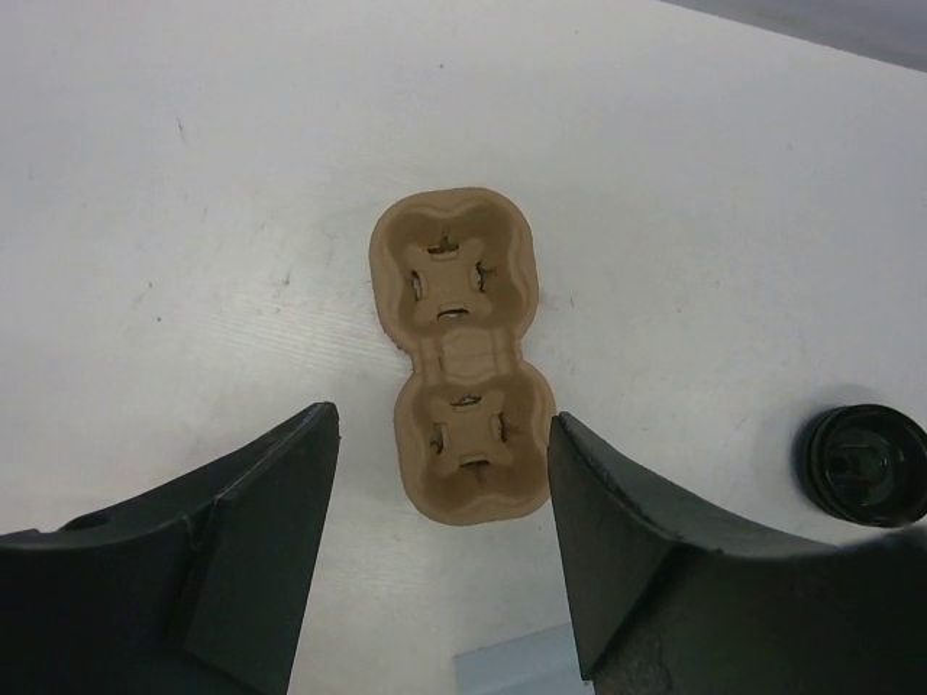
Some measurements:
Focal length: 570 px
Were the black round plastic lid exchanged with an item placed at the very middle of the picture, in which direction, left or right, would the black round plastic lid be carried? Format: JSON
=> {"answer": "left"}
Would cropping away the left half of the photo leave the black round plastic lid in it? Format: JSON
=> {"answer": "yes"}
